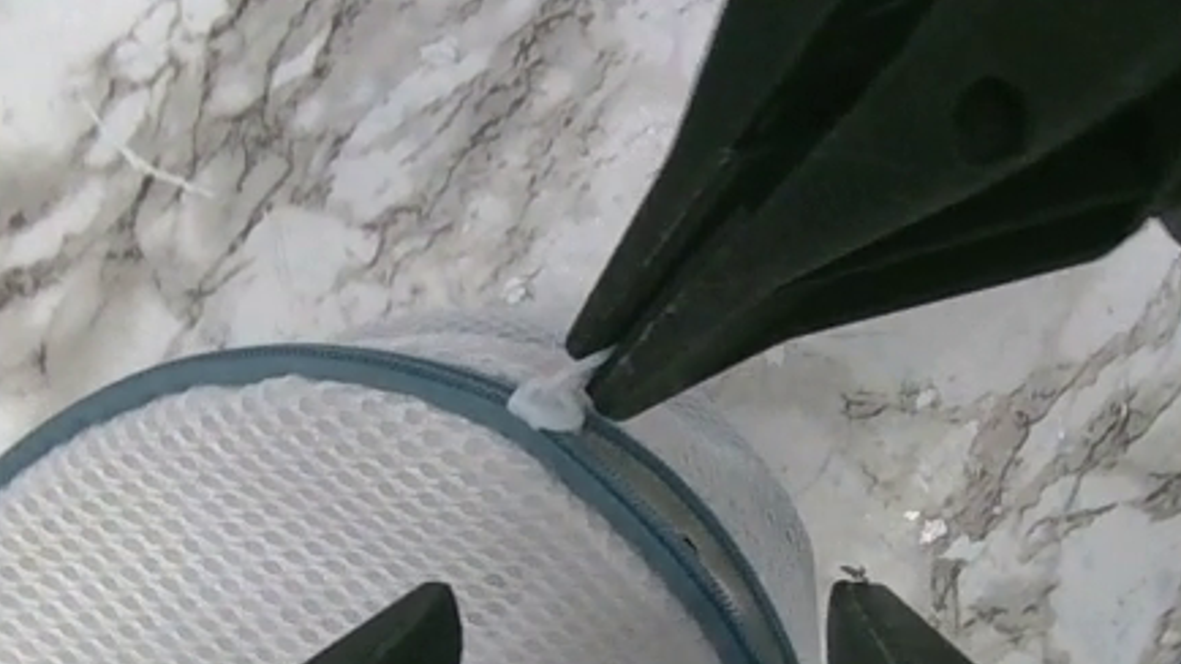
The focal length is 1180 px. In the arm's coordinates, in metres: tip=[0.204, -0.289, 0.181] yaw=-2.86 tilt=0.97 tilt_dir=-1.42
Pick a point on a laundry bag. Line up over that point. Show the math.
Laundry bag: pixel (243, 496)
Going straight down, the gripper lands at: (621, 600)
Gap right in the picture ≈ -0.054 m
Gap up in the picture ≈ 0.015 m
Picture right, in the arm's axes = (cos(yaw), sin(yaw)) = (cos(-2.86), sin(-2.86)) = (-0.961, -0.278)
Picture up, in the arm's axes = (-sin(yaw), cos(yaw)) = (0.278, -0.961)
Move = gap right × picture right + gap up × picture up = -0.054 × (-0.961, -0.278) + 0.015 × (0.278, -0.961) = (0.056, 0.001) m
New position = tip + move = (0.204, -0.289) + (0.056, 0.001) = (0.260, -0.288) m
Distance to move = √(0.056² + 0.001²) = 0.056 m
Lined up to begin with (within 0.02 m)? 0.056 ≥ 0.02, so no
